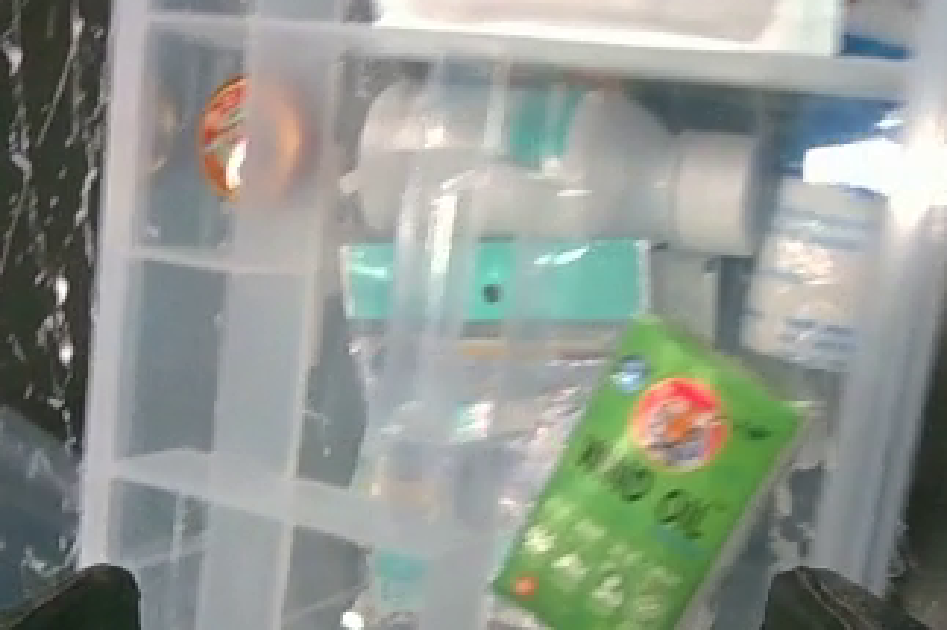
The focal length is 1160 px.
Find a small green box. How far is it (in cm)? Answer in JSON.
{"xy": [681, 441], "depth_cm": 18.8}
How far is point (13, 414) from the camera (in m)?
0.422
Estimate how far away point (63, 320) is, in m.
0.407
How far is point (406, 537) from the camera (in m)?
0.230
